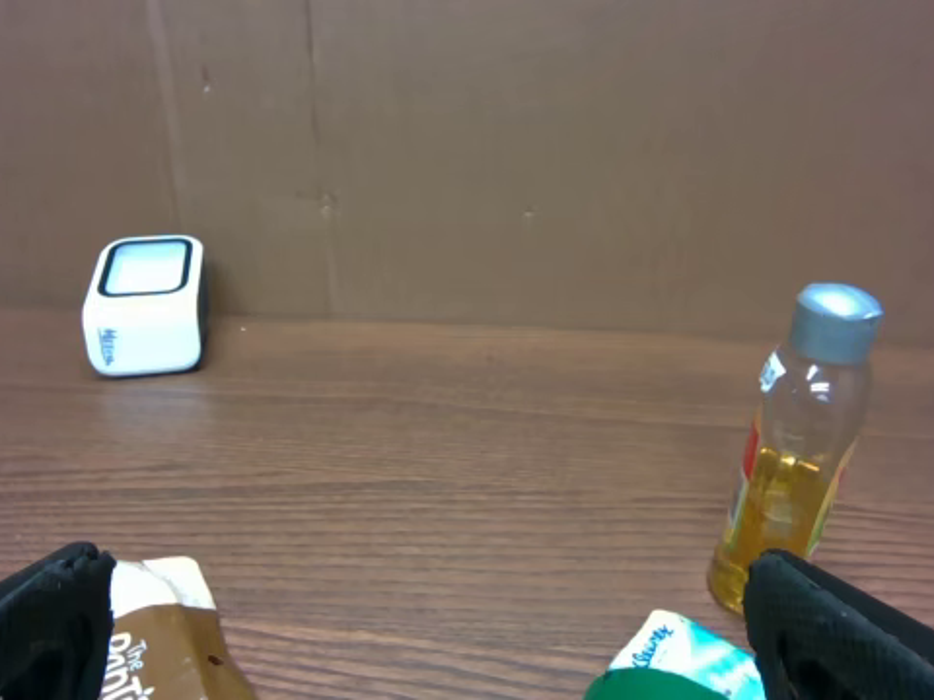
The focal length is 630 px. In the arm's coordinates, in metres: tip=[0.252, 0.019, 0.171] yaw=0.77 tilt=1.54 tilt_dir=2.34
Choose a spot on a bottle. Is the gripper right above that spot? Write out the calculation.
Bottle: at (814, 372)
Spot straight below the gripper: below the image
Error right in the image ≈ 0.155 m
Error up in the image ≈ 0.163 m
Image right, in the arm's axes = (cos(yaw), sin(yaw)) = (cos(0.77), sin(0.77)) = (0.718, 0.696)
Image up, in the arm's axes = (-sin(yaw), cos(yaw)) = (-0.696, 0.718)
Move = error right × image right + error up × image up = 0.155 × (0.718, 0.696) + 0.163 × (-0.696, 0.718) = (-0.002, 0.225) m
Goal = tip + move = (0.252, 0.019) + (-0.002, 0.225) = (0.250, 0.244) m
Distance to move = √((-0.002)² + 0.225²) = 0.225 m
Lined up (within 0.02 m)? 0.225 ≥ 0.02, so no
